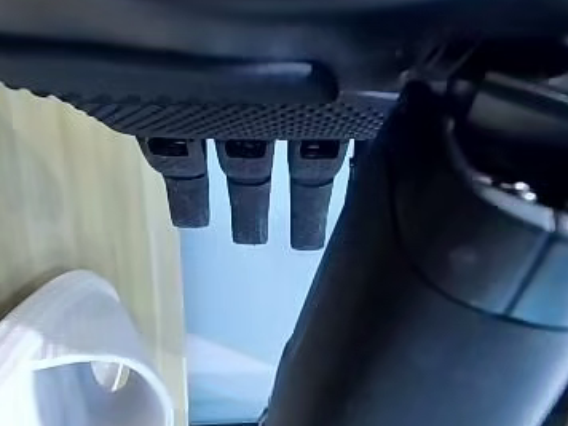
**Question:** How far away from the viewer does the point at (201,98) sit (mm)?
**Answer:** 63 millimeters.

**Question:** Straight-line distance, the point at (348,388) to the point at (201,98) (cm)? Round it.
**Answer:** 4 centimeters.

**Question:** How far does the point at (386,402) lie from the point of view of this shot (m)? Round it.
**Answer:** 0.06 meters.

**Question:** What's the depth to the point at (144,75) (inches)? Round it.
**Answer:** 2 inches.

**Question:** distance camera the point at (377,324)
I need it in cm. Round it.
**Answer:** 6 centimeters.

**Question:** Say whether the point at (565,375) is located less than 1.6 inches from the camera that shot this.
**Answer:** No.

